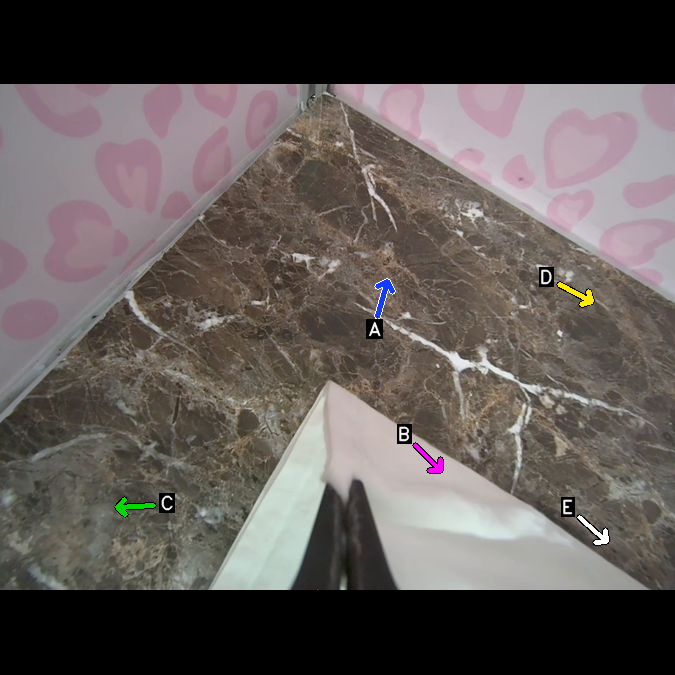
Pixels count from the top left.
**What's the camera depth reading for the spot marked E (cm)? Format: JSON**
{"estimate_cm": 21.1}

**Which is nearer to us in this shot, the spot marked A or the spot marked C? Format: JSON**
{"estimate": "spot marked C"}

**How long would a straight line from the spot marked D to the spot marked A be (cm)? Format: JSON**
{"estimate_cm": 21.9}

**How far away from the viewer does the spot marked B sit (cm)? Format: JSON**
{"estimate_cm": 20.8}

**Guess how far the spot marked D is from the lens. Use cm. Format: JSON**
{"estimate_cm": 28.5}

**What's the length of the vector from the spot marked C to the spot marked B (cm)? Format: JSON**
{"estimate_cm": 21.4}

